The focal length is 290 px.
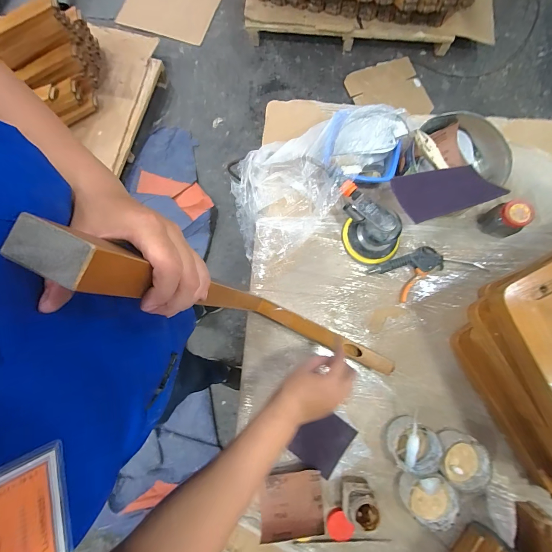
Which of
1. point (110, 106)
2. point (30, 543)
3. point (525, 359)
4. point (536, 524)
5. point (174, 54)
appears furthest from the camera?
point (174, 54)

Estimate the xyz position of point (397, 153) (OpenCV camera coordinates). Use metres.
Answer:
(0.250, -0.253, 0.607)

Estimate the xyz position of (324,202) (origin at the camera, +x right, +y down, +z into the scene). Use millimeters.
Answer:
(94, -143, 571)

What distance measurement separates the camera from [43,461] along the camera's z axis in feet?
0.518

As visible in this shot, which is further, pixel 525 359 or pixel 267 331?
pixel 267 331

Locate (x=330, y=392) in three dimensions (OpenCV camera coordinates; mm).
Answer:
(72, 156, 393)

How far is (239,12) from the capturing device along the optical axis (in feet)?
5.060

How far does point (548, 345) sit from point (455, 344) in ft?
0.561

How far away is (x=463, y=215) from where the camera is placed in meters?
0.626

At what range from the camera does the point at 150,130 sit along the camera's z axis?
1.475 meters

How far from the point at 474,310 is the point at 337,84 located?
1.454 meters

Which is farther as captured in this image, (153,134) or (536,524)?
(153,134)

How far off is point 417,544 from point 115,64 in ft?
6.798

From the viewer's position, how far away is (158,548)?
279 millimetres

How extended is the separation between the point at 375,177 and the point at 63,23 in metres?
1.475

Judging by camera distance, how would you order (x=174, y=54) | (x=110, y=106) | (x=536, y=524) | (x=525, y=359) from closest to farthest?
(x=525, y=359), (x=536, y=524), (x=110, y=106), (x=174, y=54)

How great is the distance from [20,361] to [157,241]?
103mm

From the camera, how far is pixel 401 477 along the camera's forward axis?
530mm

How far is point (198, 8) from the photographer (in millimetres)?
1595

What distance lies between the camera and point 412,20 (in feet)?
4.485

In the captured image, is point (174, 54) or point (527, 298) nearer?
point (527, 298)

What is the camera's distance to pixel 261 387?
1.831 feet

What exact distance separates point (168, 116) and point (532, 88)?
186.7 cm
